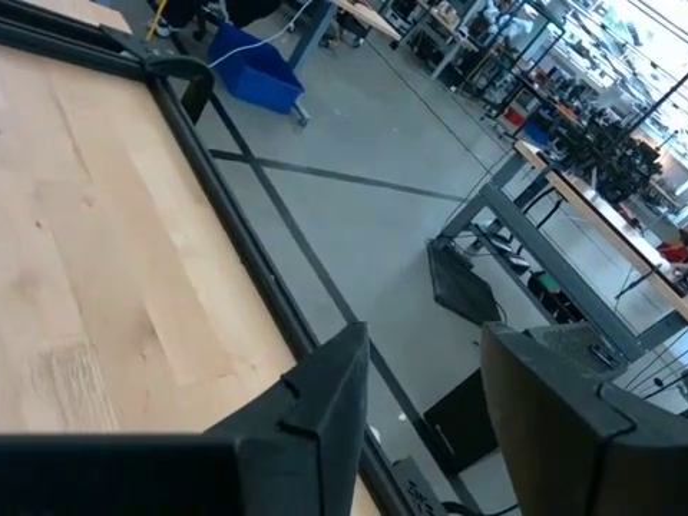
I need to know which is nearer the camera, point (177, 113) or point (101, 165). Point (101, 165) sits closer.
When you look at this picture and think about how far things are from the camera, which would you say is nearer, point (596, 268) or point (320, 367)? Point (320, 367), by the look of it.
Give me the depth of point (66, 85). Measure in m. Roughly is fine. The depth is 0.52 metres.
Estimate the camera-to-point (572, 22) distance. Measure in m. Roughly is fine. Roughly 4.09 metres from the viewpoint.
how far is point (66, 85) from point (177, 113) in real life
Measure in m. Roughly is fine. 0.11 metres
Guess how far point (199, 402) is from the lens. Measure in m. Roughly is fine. Close to 0.35 metres.
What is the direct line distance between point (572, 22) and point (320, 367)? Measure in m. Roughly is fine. Roughly 5.02 metres.
